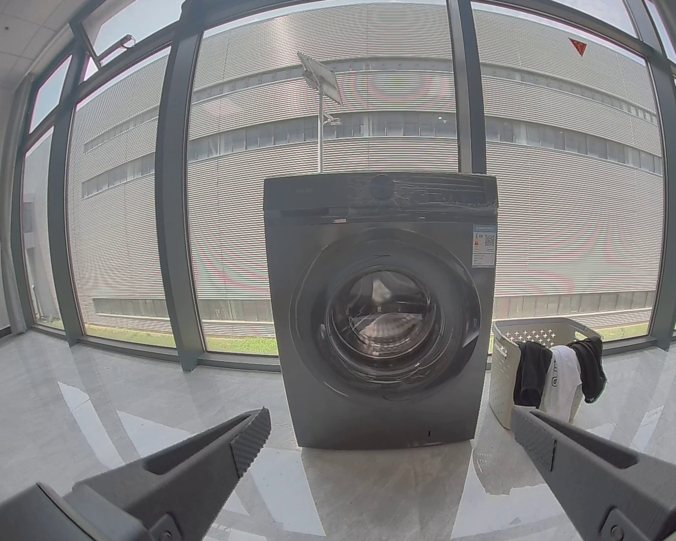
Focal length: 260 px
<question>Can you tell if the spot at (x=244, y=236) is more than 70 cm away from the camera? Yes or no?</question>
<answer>yes</answer>
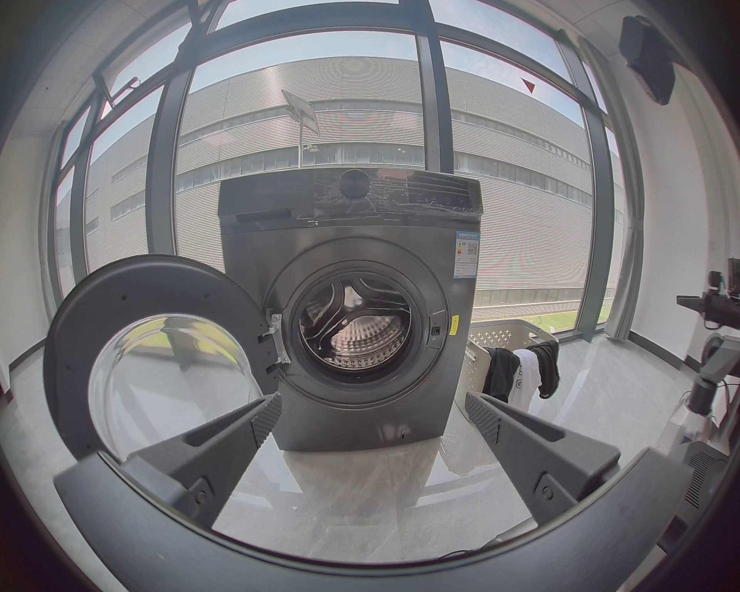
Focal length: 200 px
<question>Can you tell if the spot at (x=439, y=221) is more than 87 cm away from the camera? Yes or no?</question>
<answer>no</answer>
